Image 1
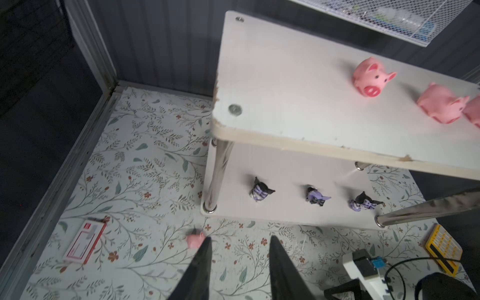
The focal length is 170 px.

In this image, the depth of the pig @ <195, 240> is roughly 38.4 cm.
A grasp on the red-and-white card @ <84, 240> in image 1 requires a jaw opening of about 4.4 cm.
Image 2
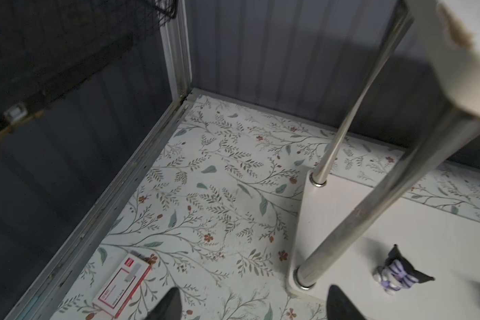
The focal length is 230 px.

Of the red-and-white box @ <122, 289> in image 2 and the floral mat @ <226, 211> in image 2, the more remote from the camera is the floral mat.
